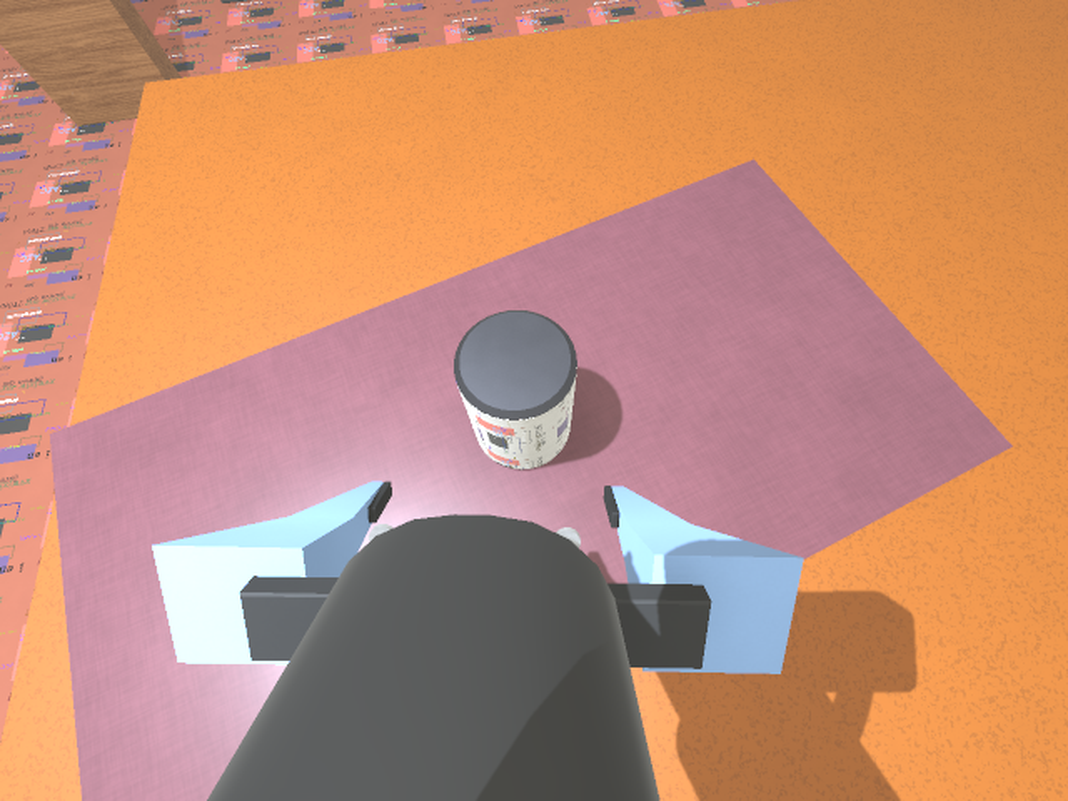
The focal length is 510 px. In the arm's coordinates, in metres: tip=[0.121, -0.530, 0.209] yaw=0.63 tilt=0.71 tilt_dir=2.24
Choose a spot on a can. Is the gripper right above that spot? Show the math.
Can: pixel (518, 386)
Where the gripper would land if lowered vertically: (525, 565)
Error right in the image ≈ -0.002 m
Error up in the image ≈ 0.088 m
Image right, in the arm's axes = (cos(yaw), sin(yaw)) = (cos(0.63), sin(0.63)) = (0.808, 0.589)
Image up, in the arm's axes = (-sin(yaw), cos(yaw)) = (-0.589, 0.808)
Move = error right × image right + error up × image up = -0.002 × (0.808, 0.589) + 0.088 × (-0.589, 0.808) = (-0.053, 0.070) m
New position = tip + move = (0.121, -0.530) + (-0.053, 0.070) = (0.068, -0.460) m
Distance to move = √((-0.053)² + 0.070²) = 0.088 m
Lined up (within 0.02 m)? 0.088 ≥ 0.02, so no
